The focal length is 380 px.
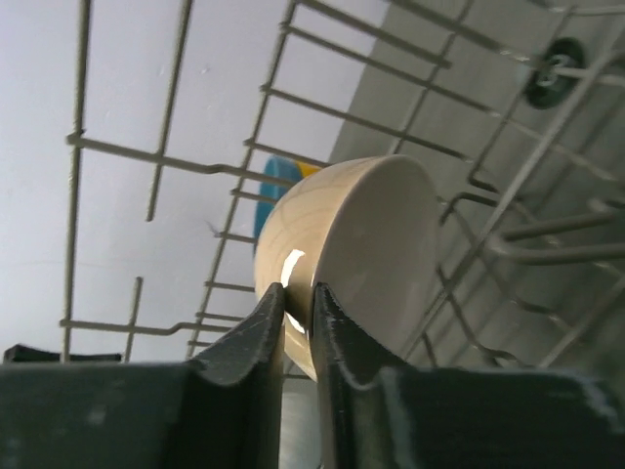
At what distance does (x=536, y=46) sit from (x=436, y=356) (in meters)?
0.213

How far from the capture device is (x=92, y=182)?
58.4cm

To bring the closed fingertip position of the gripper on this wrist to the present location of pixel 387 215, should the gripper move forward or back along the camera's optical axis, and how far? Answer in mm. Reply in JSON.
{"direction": "forward", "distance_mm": 32}

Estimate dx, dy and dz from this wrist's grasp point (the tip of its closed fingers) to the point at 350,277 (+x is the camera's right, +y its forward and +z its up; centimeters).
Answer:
(2.2, 3.5, 0.1)

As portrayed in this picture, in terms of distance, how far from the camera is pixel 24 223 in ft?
1.937

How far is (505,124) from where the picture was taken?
0.827ft

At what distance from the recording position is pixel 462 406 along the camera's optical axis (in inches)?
1.28

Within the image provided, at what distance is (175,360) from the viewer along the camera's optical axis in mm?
789

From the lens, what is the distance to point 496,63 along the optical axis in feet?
0.891

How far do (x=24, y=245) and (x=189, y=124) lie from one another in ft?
1.096

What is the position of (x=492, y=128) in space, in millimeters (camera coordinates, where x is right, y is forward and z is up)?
(124, 262, 75)

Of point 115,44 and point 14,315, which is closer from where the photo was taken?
point 115,44

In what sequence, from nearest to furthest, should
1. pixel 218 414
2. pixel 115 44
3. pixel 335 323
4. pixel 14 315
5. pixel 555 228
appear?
pixel 218 414, pixel 335 323, pixel 555 228, pixel 115 44, pixel 14 315

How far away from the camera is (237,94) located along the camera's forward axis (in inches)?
22.33

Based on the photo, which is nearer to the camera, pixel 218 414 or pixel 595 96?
pixel 218 414

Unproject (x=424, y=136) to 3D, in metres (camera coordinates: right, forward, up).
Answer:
(0.099, 0.337, 0.090)

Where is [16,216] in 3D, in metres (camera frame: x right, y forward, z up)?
(-0.457, 0.583, 0.033)

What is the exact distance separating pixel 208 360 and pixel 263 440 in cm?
1.9

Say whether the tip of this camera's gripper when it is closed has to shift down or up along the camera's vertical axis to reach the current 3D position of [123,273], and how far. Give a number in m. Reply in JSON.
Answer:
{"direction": "down", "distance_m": 0.042}

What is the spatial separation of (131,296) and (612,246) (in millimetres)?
708

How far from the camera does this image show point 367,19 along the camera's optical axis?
21.54 inches

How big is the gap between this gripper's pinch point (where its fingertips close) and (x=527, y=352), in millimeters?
136

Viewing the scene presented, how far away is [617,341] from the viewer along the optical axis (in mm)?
165

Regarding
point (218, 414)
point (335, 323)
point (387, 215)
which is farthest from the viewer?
point (387, 215)

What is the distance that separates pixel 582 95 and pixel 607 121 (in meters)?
0.024

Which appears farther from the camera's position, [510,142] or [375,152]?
[375,152]

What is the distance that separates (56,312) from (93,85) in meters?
0.406
